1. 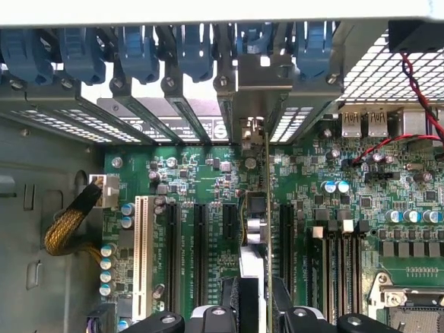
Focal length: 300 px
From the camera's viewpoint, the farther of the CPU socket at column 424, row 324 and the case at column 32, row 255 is the CPU socket.
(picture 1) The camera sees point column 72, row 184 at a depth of 0.201 m.
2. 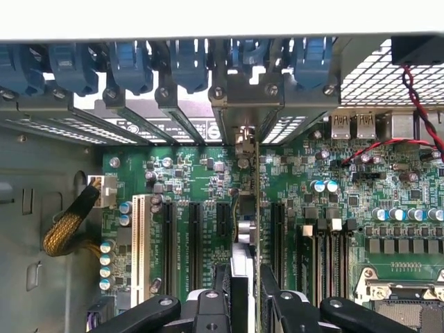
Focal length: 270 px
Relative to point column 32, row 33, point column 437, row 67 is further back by 0.053 m.
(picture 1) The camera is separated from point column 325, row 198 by 0.215 m.
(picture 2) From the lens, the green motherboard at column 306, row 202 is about 0.206 m away.
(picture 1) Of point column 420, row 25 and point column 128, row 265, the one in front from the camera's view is point column 420, row 25.
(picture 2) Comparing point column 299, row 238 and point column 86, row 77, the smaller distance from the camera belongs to point column 86, row 77.
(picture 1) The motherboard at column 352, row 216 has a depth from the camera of 0.212 m.
